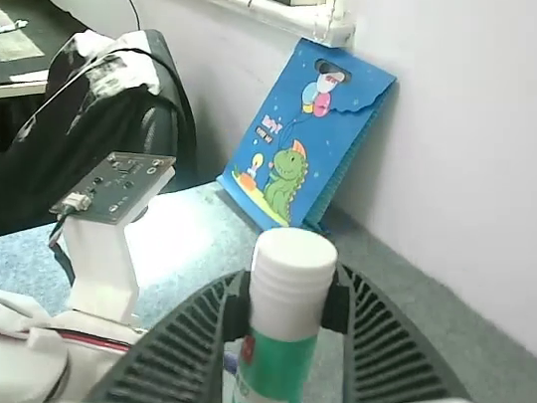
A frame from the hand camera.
Question: In the real world, how long is the blue gift bag at [303, 140]?
Answer: 264 millimeters

Question: Need depth of the glue stick at [292, 261] from the camera.
Answer: 115 millimeters

Question: What's the distance to the blue gift bag at [303, 140] from the camera position?
Answer: 604 millimeters

